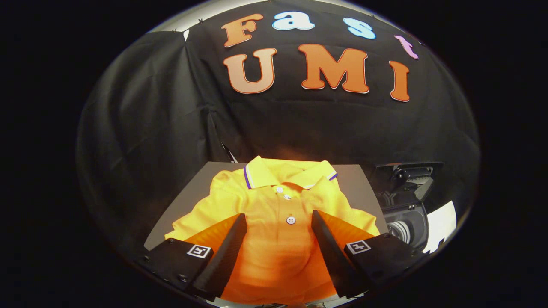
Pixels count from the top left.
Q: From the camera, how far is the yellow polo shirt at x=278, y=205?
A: 17.7 cm
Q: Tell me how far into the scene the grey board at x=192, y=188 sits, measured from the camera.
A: 25.5 cm
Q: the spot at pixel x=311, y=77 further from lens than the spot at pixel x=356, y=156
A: no
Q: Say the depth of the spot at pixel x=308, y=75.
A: 59.0 cm
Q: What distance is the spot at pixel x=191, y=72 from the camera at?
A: 54.9 cm
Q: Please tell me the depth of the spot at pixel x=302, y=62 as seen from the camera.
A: 54.3 cm
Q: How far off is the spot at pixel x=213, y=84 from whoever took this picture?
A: 67.7 cm
